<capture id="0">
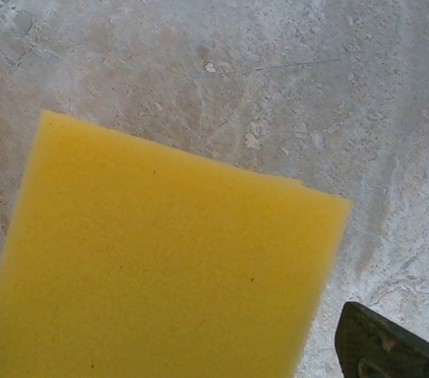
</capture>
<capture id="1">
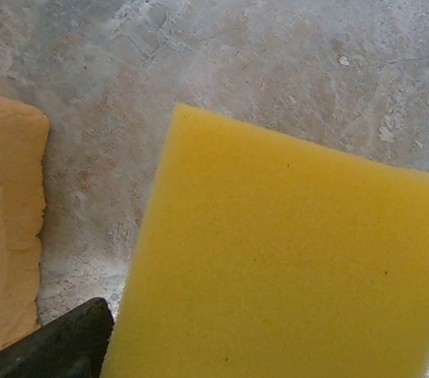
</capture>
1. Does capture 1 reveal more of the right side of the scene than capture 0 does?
no
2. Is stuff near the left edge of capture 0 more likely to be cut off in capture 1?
no
